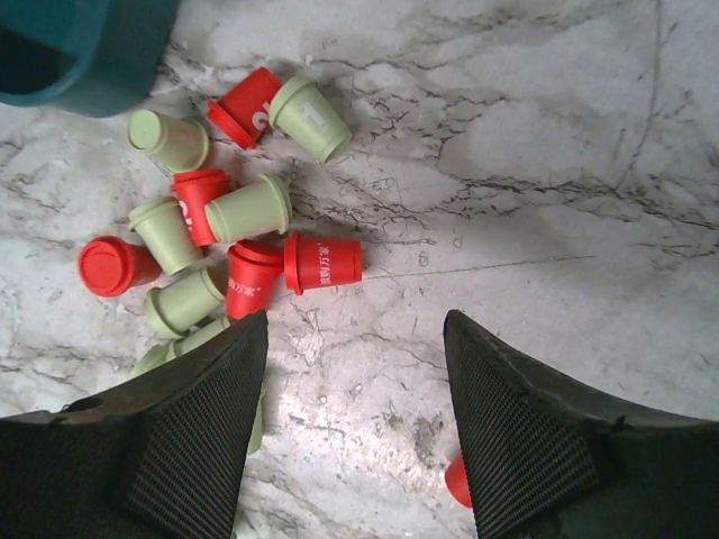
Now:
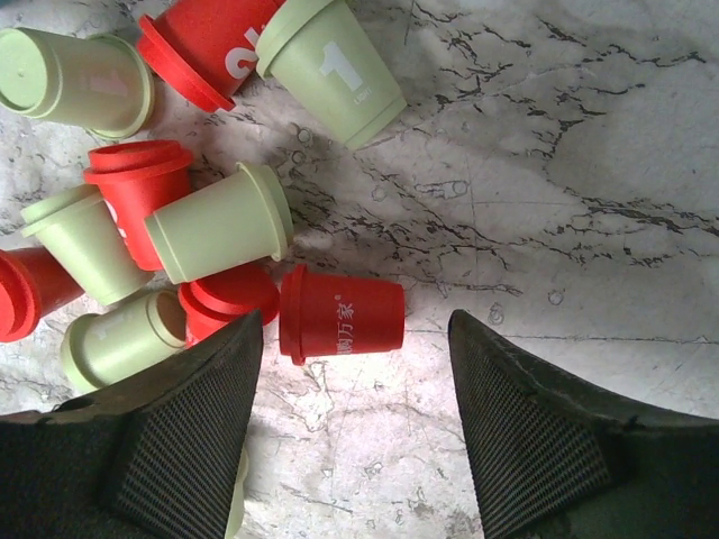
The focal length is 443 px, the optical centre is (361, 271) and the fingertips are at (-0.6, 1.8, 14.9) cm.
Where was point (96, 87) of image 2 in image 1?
[181, 139]
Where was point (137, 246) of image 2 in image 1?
[197, 229]
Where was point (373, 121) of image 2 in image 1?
[332, 141]
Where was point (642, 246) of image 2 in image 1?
[501, 204]
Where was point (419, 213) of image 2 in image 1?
[368, 200]
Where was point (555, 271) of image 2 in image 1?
[454, 225]
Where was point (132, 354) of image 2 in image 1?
[192, 306]
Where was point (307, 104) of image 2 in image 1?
[297, 138]
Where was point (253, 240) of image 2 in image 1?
[269, 218]
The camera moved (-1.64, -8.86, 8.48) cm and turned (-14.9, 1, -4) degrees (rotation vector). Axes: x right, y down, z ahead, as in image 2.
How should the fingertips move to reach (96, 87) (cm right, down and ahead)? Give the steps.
In image 1: (181, 139)
Lens distortion: small
With the camera's turn undone = (181, 139) rotated by (14.9, -1, 4) degrees = (163, -17)
Shift in y = -17 - 87 = -104 px
Pixels from centre = -17 - 271 = -288 px
Depth = (focal length * move down - pixels from centre * move ahead) / shift = (443 * (-8.86) - (-288) * 8.48) / (-104) = (-3924.98 - (-2442.24)) / (-104) = -1482.74 / (-104) = 14.3 cm
Right of the camera = (x - centre x) * depth / focal length = (96 - 361) * 14.3 / 443 = -8.6 cm
Down from the camera = (y - centre y) * depth / focal length = (87 - 271) * 14.3 / 443 = -5.9 cm
Offset = (right, down, depth) - fingertips = (-8.6, -5.9, 14.3) - (-0.6, 1.8, 14.9) = (-8.0, -7.7, -0.6) cm
If I closed now, would that point be between the fingertips? no
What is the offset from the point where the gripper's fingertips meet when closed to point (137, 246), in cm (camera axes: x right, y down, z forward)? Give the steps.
In image 1: (197, 229)
Lens distortion: small
With the camera's turn undone = (197, 229) rotated by (14.9, -1, 4) degrees = (185, 93)
Shift in y = 93 - 246 = -153 px
Pixels from centre = 93 - 271 = -178 px
Depth = (focal length * move down - pixels from centre * move ahead) / shift = (443 * (-8.86) - (-178) * 8.48) / (-153) = (-3924.98 - (-1509.44)) / (-153) = -2415.54 / (-153) = 15.8 cm
Right of the camera = (x - centre x) * depth / focal length = (137 - 361) * 15.8 / 443 = -8.0 cm
Down from the camera = (y - centre y) * depth / focal length = (246 - 271) * 15.8 / 443 = -0.9 cm
Offset = (right, down, depth) - fingertips = (-8.0, -0.9, 15.8) - (-0.6, 1.8, 14.9) = (-7.4, -2.7, 0.9) cm
If I closed now, would that point be between the fingertips? no
